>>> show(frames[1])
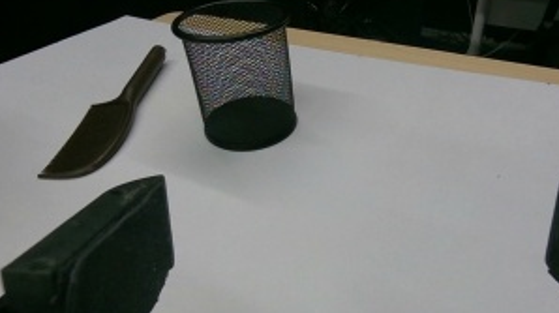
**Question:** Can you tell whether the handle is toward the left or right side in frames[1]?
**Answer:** Left.

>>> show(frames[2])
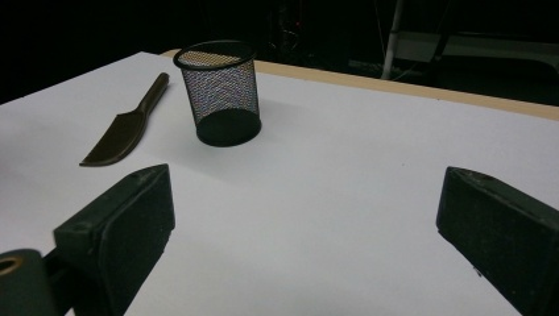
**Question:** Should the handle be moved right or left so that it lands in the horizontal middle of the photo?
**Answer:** Right.

